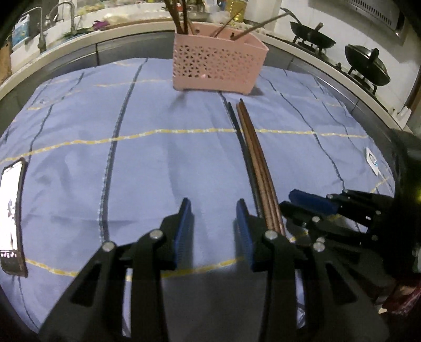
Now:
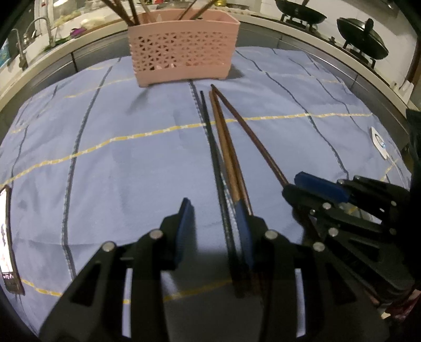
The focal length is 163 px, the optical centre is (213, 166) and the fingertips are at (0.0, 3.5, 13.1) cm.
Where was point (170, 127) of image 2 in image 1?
[209, 129]
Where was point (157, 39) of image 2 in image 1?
[200, 51]
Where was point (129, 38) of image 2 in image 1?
[176, 44]
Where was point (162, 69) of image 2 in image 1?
[199, 78]
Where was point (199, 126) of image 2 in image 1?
[232, 131]
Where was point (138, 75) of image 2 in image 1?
[176, 79]
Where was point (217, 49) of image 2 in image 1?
[247, 68]
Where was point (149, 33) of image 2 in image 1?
[194, 44]
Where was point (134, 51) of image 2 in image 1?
[178, 57]
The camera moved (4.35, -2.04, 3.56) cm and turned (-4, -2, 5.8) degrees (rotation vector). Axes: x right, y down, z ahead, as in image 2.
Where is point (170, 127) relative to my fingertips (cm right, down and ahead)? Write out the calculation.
In image 1: (209, 129)
Lens distortion: small
Without the rotation = (209, 129) rotated by (4, 2, -5.8) degrees = (210, 117)
Disparity in x = 210 - 170 = 40 px
Pixels from centre = 210 - 213 = -3 px
Depth = (focal length * move right - pixels from centre * move ahead) / disparity = (163 * 4.35 - (-3) * 3.56) / 40 = (709.05 - (-10.68)) / 40 = 719.73 / 40 = 18.0 cm
Right of the camera ≈ -5.0 cm
Down from the camera ≈ -4.5 cm
From the fingertips = (right, down, depth) - fingertips = (-5.0, -4.5, 18.0) - (0.0, 3.5, 13.1) = (-5.0, -8.0, 4.9) cm
Between the fingers? no
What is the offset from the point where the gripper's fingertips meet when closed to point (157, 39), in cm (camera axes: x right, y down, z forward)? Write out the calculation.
In image 1: (200, 51)
Lens distortion: too large to triangulate
Depth by eye ≈ 15.9 cm
Right of the camera ≈ -7.5 cm
Down from the camera ≈ -17.2 cm
From the fingertips = (right, down, depth) - fingertips = (-7.5, -17.2, 15.9) - (0.0, 3.5, 13.1) = (-7.5, -20.7, 2.8) cm
Between the fingers? no
